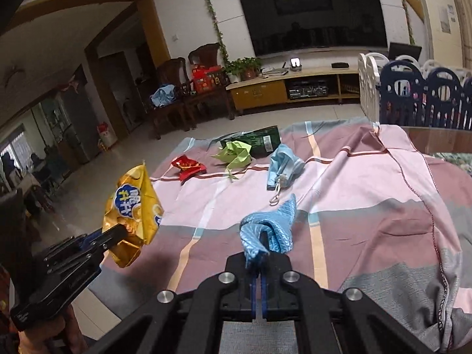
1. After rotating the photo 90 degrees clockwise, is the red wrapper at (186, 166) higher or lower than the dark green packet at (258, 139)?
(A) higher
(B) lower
(A)
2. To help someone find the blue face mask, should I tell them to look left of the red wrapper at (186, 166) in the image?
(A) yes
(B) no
(B)
